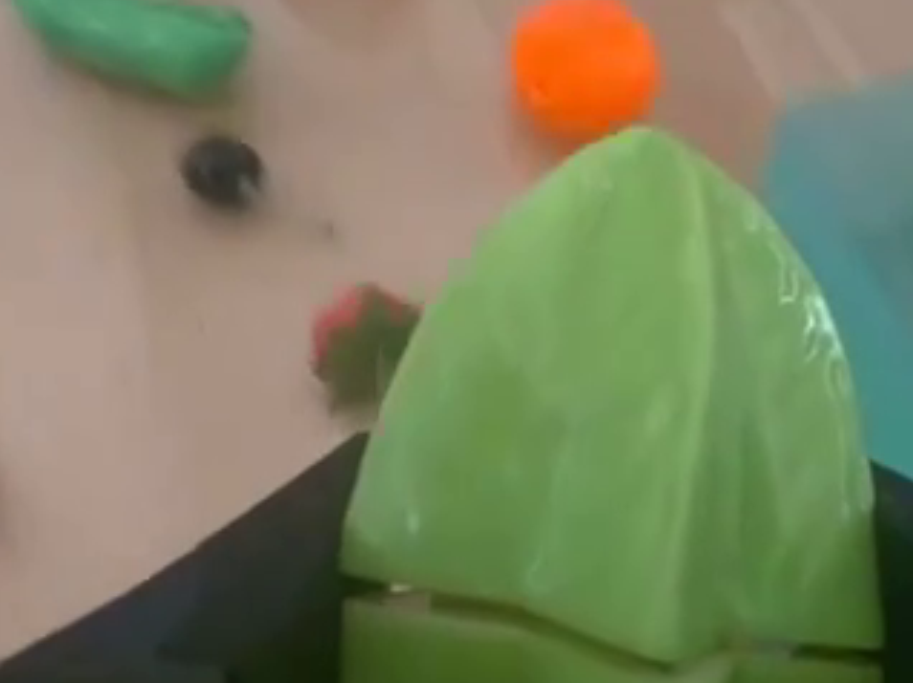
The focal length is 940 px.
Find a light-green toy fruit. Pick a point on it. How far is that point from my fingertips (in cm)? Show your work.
Where the fingertips would meet: at (604, 489), depth ≈ 10.9 cm
Light-green toy fruit: at (610, 437), depth ≈ 7.9 cm
Forward = object depth - fingertip depth = 7.9 - 10.9 = -3.0 cm
Right of the fingertips ≈ -0.2 cm
Down from the fingertips ≈ -0.9 cm
Total distance = √(forward² + right² + down²) = √((-3.0)² + (-0.2)² + (-0.9)²) = 3.1 cm
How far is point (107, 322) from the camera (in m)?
0.285
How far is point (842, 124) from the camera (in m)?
0.277
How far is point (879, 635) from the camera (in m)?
0.085
